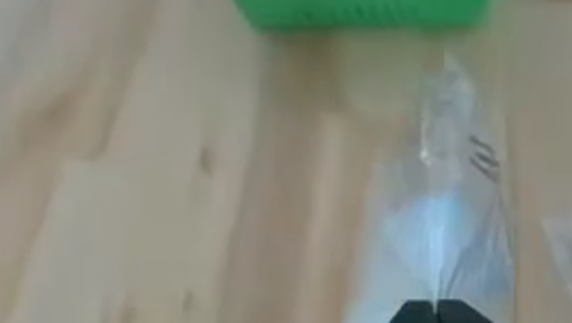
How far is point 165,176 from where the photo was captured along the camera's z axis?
0.352m

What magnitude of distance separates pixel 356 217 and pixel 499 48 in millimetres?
123

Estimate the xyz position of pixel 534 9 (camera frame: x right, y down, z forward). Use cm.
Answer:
(13.4, -8.2, 37.1)

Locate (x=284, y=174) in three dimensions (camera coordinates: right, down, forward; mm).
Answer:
(0, 7, 340)

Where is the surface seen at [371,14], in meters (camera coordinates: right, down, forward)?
(0.046, -0.077, 0.371)

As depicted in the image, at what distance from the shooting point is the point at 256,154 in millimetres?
350

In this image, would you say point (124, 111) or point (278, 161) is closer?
point (278, 161)

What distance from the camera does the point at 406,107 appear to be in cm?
34.9

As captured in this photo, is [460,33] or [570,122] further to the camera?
[460,33]

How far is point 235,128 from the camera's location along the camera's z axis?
362mm

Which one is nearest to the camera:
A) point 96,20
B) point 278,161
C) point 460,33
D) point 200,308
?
point 200,308

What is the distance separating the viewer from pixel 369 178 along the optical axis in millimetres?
329

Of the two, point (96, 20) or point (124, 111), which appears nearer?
point (124, 111)

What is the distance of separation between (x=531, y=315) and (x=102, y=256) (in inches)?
7.61

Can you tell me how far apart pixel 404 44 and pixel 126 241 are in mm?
172

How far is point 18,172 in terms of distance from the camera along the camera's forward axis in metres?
0.371

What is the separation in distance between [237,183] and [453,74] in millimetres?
122

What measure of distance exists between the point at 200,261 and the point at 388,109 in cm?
11.8

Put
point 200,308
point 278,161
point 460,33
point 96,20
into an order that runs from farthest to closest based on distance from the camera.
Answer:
1. point 96,20
2. point 460,33
3. point 278,161
4. point 200,308

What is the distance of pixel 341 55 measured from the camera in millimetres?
377

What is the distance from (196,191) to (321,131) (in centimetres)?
6.7

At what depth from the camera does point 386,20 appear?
0.373m

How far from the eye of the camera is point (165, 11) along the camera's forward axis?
1.380 feet
